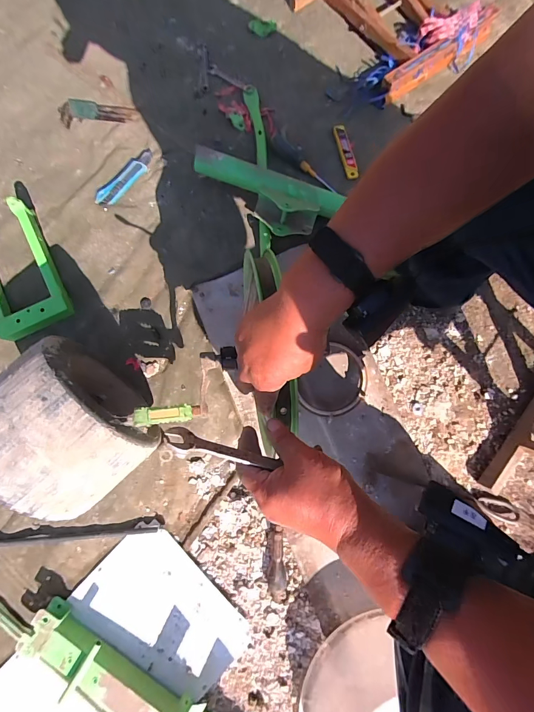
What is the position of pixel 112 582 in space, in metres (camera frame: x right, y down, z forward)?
(-0.284, 0.417, 0.633)

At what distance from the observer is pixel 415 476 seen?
0.665m

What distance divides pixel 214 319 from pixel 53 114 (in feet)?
2.054

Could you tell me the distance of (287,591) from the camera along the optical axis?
634 millimetres

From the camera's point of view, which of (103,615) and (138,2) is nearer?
(103,615)

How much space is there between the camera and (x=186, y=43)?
817 mm

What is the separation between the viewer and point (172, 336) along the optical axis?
71.6 centimetres

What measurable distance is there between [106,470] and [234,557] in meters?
0.317

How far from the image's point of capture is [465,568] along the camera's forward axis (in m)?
0.242

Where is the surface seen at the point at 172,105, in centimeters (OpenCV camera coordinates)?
(-21.5, -57.2, 78.6)

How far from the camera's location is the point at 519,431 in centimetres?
66.8

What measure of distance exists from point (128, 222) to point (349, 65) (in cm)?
62.7

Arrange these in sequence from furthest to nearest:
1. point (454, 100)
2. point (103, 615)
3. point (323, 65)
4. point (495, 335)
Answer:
point (323, 65), point (495, 335), point (103, 615), point (454, 100)

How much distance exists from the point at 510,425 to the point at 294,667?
23.93 inches

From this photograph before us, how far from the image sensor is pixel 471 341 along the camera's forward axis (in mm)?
710

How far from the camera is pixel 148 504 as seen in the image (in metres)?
0.660

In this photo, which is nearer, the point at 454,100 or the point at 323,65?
the point at 454,100

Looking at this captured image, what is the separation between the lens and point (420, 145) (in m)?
0.259

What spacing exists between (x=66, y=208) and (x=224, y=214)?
1.152 ft

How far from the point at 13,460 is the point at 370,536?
43.7 centimetres

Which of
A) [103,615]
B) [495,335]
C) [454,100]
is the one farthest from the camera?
[495,335]

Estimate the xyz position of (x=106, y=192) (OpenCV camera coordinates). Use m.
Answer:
(-0.349, -0.355, 0.748)
